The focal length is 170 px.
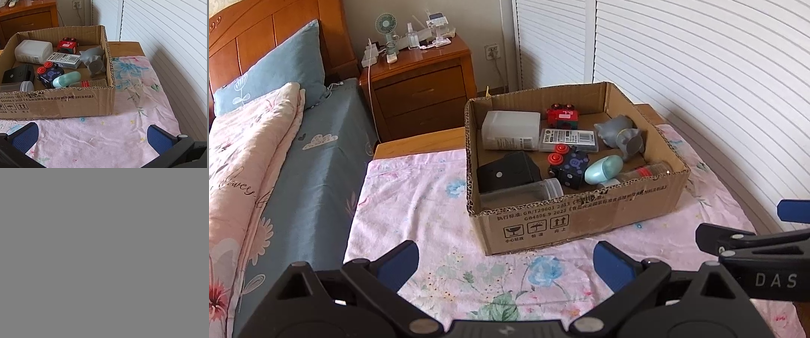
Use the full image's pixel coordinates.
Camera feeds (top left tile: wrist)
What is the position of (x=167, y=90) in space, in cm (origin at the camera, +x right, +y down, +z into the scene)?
(22.4, 2.3, 56.2)

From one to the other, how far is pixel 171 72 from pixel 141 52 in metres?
0.126

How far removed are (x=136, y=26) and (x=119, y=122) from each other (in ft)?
1.681

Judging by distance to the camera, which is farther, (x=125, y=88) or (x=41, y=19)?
(x=41, y=19)

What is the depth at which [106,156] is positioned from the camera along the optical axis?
0.263 m

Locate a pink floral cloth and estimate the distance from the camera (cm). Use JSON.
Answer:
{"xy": [99, 134], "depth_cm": 29.2}

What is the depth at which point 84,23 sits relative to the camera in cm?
163.5

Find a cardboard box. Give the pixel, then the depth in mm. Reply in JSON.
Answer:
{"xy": [44, 106], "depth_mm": 280}

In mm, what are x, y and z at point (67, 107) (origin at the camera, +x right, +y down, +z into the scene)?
(-62, 42, 289)

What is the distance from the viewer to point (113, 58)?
44.9 centimetres

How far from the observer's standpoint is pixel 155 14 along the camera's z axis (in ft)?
1.756

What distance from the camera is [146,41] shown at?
2.113 feet

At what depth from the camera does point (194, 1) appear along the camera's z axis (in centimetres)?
34.8

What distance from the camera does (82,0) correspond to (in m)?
1.458

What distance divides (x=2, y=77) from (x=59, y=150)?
0.727 ft

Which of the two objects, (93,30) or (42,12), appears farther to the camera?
(42,12)

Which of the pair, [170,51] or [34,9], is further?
[34,9]

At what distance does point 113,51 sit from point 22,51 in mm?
250

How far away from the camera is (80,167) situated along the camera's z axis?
247mm
